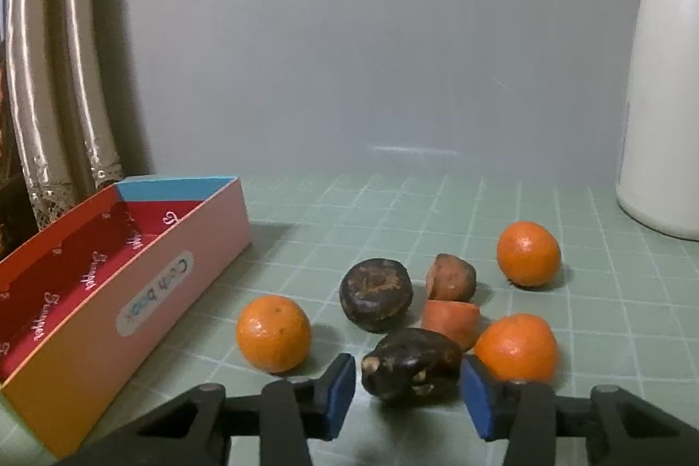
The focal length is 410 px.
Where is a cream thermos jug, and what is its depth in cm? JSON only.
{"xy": [694, 61], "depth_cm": 21.7}
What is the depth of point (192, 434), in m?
0.065
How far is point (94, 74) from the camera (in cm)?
46.4
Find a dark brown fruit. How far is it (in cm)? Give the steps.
Pixel: (378, 287)
Endpoints: (340, 304), (412, 286)
Size in the image = √((412 - 340)² + (304 - 286)²) = 74 px
Real size ≈ 4.0 cm
Distance from the camera = focal length × real size / size in the image = 410 × 4.0 / 74 = 22.2 cm
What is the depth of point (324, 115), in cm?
47.5
